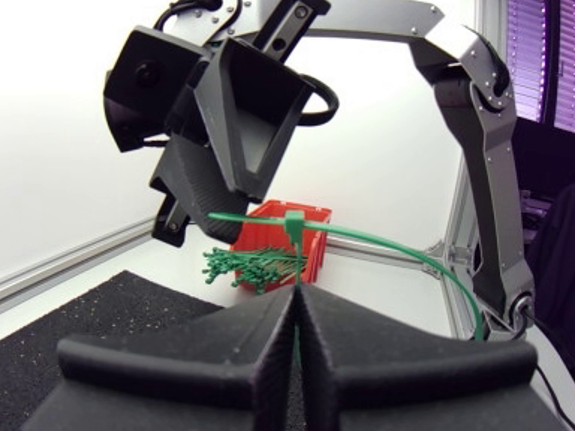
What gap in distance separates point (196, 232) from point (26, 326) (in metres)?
0.527

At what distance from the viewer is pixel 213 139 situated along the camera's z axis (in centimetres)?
12.0

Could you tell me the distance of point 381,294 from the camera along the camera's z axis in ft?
2.096

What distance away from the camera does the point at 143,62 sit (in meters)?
0.158

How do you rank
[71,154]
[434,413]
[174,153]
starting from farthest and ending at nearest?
1. [71,154]
2. [174,153]
3. [434,413]

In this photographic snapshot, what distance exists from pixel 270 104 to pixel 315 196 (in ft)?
2.303

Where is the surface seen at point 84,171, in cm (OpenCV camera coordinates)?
(-40.6, -8.4, 58.9)

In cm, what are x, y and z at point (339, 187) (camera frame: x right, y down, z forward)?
(12.7, -6.8, 82.6)

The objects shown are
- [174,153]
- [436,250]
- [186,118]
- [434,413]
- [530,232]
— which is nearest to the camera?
[434,413]

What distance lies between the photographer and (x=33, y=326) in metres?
0.369

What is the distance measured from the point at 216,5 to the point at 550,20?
9.135 ft

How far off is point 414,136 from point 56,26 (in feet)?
2.575

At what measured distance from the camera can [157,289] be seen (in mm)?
542

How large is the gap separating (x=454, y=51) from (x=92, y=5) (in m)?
0.621

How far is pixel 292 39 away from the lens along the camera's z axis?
150 mm

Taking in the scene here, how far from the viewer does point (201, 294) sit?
575 mm

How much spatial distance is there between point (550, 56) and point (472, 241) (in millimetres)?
2181

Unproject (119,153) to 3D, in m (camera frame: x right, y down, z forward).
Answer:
(-0.371, -0.133, 0.673)

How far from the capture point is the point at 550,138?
142.2cm

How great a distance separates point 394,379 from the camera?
0.121 feet

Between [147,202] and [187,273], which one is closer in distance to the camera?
[187,273]

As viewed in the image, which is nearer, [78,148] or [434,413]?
[434,413]
